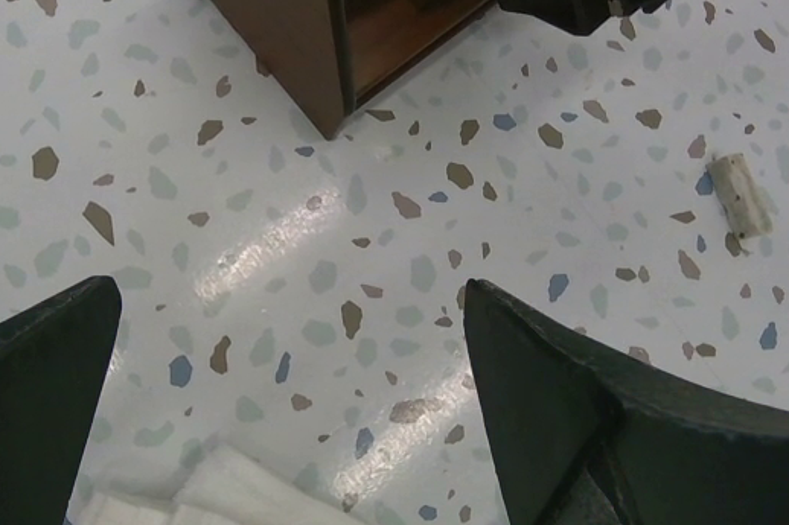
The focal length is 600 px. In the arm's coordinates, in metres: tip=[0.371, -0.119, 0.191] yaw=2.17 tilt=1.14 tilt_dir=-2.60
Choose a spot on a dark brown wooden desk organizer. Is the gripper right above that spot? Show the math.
Dark brown wooden desk organizer: pixel (340, 5)
Where the gripper would land: (256, 334)
Gap right in the image ~ 0.026 m
Gap up in the image ~ 0.132 m
Image right, in the arm's axes = (cos(yaw), sin(yaw)) = (cos(2.17), sin(2.17)) = (-0.564, 0.826)
Image up, in the arm's axes = (-sin(yaw), cos(yaw)) = (-0.826, -0.564)
Move = gap right * image right + gap up * image up = 0.026 * (-0.564, 0.826) + 0.132 * (-0.826, -0.564) = (-0.124, -0.053) m
New position = tip + move = (0.371, -0.119) + (-0.124, -0.053) = (0.247, -0.172) m
Distance to move = sqrt((-0.124)**2 + (-0.053)**2) = 0.135 m
Lined up (within 0.02 m)? 0.135 >= 0.02, so no
